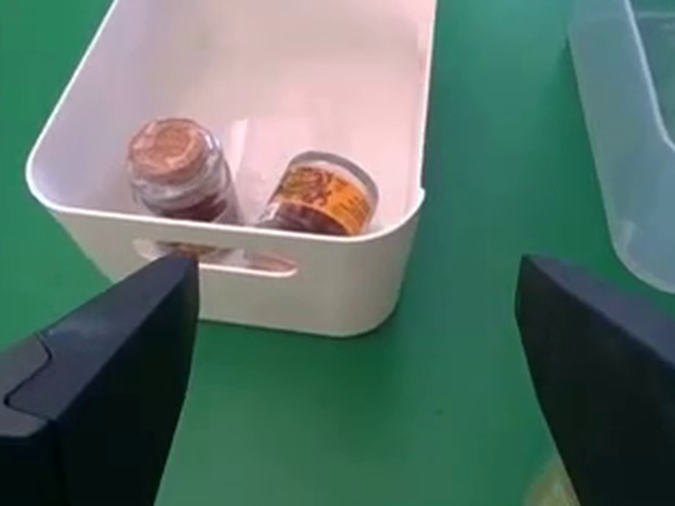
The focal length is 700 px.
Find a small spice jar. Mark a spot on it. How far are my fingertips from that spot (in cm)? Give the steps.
Where the fingertips would meet: at (350, 291), depth: about 11.0 cm
Small spice jar: at (325, 197), depth: about 26.8 cm
Forward = object depth - fingertip depth = 26.8 - 11.0 = 15.8 cm
Right of the fingertips: about 0.5 cm
Down from the fingertips: about -0.8 cm
Straight-line distance = sqrt(forward^2 + right^2 + down^2) = sqrt(15.8^2 + 0.5^2 + (-0.8)^2) = 15.8 cm
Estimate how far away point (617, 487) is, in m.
0.076
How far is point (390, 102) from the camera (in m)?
0.357
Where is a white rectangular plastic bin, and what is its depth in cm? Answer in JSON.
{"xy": [262, 44], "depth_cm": 39.4}
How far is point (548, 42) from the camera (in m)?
0.381
